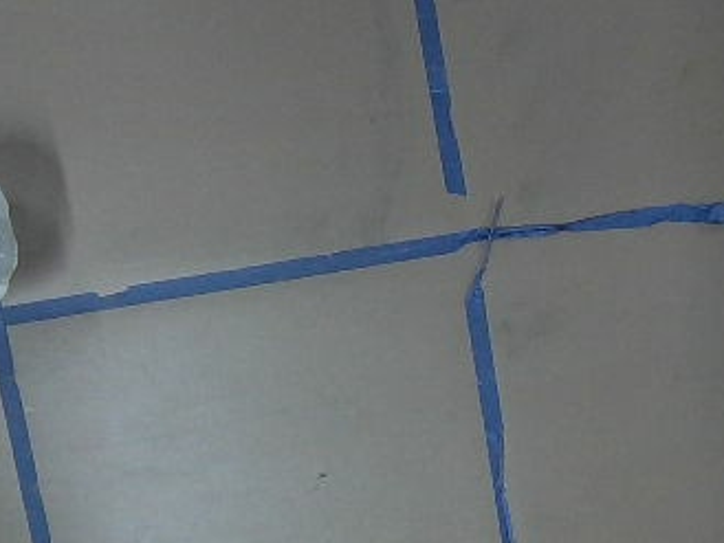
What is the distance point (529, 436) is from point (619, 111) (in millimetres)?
175

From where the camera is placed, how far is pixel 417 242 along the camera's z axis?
527mm

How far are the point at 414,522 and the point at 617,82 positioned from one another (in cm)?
25.2

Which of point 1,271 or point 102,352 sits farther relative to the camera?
point 102,352

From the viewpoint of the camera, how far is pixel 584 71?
1.679 feet

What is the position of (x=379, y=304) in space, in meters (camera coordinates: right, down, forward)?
(0.009, 0.017, 0.531)

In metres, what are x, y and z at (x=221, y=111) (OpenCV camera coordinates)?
(-0.070, -0.081, 0.531)

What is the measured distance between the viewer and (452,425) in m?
0.532

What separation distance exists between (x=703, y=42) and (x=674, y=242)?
102 mm

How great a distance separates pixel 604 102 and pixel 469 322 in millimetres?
131

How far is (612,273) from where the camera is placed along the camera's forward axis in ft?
1.702

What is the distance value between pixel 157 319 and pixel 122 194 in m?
0.066

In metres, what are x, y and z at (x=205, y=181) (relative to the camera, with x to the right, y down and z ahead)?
(-0.078, -0.046, 0.534)

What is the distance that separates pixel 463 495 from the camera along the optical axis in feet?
1.755

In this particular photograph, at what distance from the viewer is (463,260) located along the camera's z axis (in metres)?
0.525

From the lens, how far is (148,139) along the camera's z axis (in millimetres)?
535

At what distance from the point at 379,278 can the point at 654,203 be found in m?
0.147

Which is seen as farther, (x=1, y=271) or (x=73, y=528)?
(x=73, y=528)

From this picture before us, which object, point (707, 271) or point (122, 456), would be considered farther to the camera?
point (122, 456)

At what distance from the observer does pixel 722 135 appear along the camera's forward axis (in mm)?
508

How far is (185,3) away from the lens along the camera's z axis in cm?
52.8
